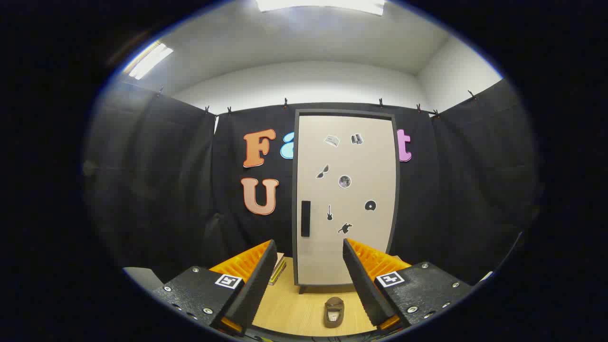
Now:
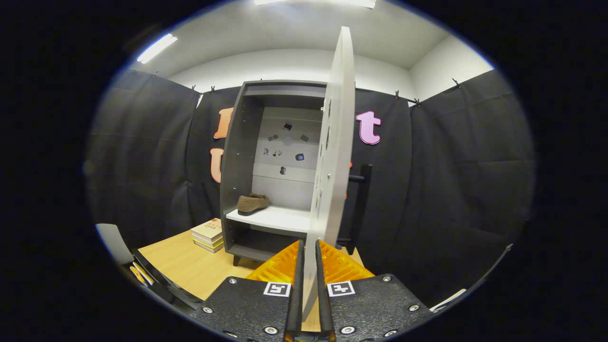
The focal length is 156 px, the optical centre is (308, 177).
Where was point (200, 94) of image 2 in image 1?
[216, 116]
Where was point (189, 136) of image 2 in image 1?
[212, 161]
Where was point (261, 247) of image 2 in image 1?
hidden
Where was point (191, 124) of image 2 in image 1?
[212, 149]
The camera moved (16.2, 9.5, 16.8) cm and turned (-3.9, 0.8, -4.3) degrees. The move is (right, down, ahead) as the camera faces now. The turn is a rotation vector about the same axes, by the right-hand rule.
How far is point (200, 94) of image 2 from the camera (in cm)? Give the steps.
Match in image 1: (216, 116)
Lens distortion: too large to triangulate
Depth by eye: about 102.1 cm
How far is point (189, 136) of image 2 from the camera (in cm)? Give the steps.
Match in image 1: (212, 161)
Lens distortion: too large to triangulate
Depth by eye: about 99.2 cm
